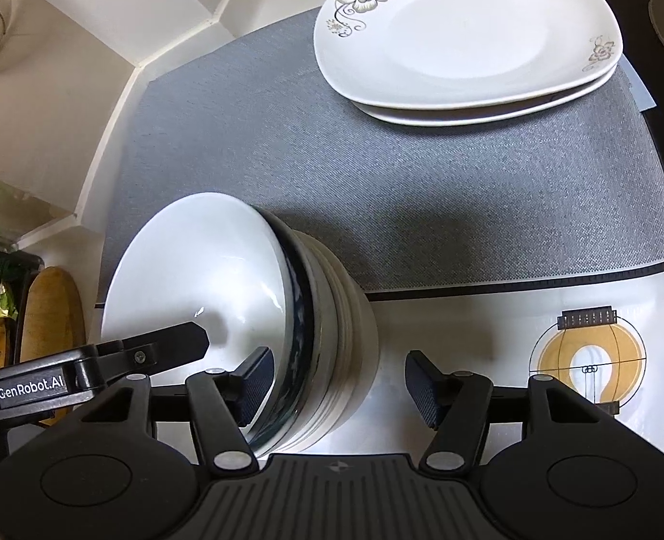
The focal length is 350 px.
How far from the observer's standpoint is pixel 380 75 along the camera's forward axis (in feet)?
0.681

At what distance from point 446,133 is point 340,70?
0.077 meters

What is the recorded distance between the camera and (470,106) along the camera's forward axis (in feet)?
0.509

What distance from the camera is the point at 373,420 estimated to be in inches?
7.25

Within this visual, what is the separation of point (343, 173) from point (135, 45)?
13.71 inches

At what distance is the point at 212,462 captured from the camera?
56 millimetres

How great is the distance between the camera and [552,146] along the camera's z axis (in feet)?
0.573

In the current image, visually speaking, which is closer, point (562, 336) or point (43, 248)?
point (562, 336)

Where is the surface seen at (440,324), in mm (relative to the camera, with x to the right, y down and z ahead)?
(57, 28, 183)

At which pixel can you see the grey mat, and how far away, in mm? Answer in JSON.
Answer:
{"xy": [440, 199], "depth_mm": 200}

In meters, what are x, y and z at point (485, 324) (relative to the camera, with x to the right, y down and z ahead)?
(0.078, 0.028, 0.172)

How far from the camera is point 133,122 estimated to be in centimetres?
37.1

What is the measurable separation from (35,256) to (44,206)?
27.9 centimetres

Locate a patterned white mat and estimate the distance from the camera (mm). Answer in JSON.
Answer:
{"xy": [584, 349], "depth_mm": 145}

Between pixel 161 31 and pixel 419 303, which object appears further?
pixel 161 31

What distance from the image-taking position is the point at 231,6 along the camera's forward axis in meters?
0.328

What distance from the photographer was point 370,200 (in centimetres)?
22.0

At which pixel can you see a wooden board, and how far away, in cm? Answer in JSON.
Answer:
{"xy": [50, 320], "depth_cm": 37.9}

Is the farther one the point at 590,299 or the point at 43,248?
the point at 43,248

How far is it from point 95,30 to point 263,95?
10.49 inches
